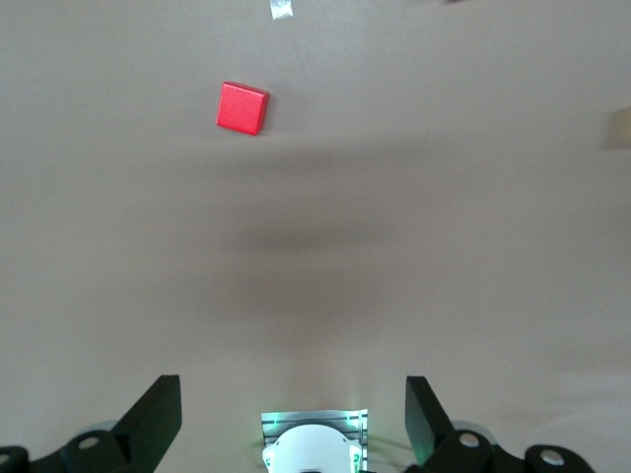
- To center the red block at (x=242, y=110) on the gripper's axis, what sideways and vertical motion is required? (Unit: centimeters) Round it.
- Left 8 cm and up 19 cm.
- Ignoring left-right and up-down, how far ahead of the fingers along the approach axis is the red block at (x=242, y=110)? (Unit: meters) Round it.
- 0.29 m.
